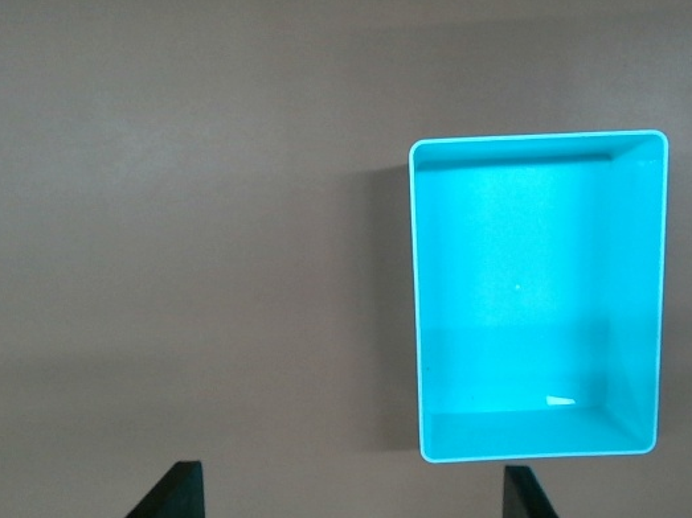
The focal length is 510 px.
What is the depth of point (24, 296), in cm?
59.5
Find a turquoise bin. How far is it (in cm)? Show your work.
Location: (540, 229)
Opposite edges: (415, 301), (661, 291)
Size in the image = sqrt((661 - 415)^2 + (301 - 291)^2) = 246 px
Actual size ≈ 25.3 cm
Depth = focal length * actual size / size in the image = 510 * 25.3 / 246 = 52.5 cm
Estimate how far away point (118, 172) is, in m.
0.574
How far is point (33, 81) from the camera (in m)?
0.561
